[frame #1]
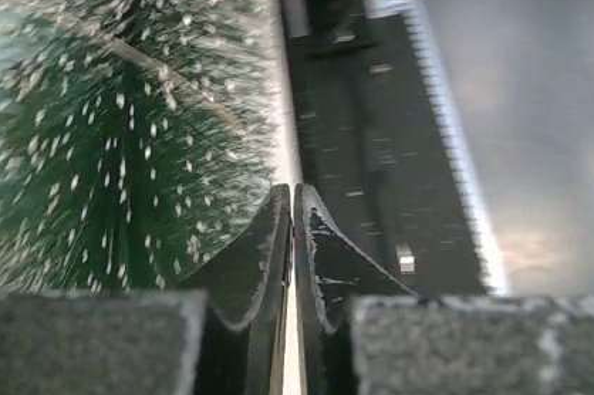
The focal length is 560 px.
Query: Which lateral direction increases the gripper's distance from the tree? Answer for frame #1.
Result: Right.
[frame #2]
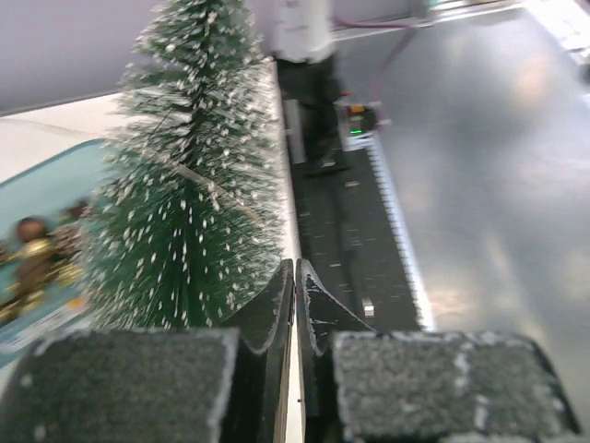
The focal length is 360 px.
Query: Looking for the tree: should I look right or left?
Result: Left.
